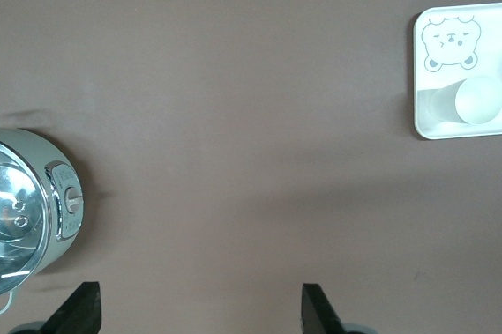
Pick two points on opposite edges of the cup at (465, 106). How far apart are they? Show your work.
Real size ≈ 6.5 cm
Endpoints: (465, 79), (465, 122)
Size in the image = 122 − 79 = 43 px
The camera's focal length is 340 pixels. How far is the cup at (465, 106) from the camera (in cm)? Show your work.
Distance from the camera = focal length × real size / size in the image = 340 × 6.5 / 43 = 51.4 cm
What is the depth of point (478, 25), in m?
0.584
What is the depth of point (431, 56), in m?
0.588
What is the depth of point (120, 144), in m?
0.600
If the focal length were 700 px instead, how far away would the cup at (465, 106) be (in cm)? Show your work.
Distance from the camera = focal length × real size / size in the image = 700 × 6.5 / 43 = 105.8 cm
